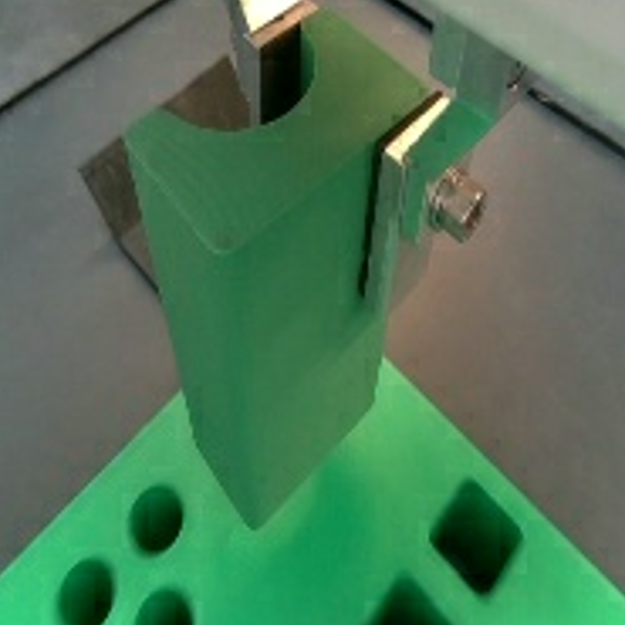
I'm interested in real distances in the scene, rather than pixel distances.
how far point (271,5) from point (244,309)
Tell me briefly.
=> Straight line: 58 millimetres.
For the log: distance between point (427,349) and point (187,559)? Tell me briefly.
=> About 159 millimetres, straight-line.
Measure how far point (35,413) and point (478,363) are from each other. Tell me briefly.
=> They're about 244 millimetres apart.
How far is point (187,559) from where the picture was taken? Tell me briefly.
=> About 196 millimetres from the camera.
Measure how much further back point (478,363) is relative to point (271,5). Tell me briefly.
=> Looks like 161 millimetres.
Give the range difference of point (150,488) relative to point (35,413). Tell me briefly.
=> Something like -75 millimetres.
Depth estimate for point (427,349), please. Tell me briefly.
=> Maybe 296 millimetres.
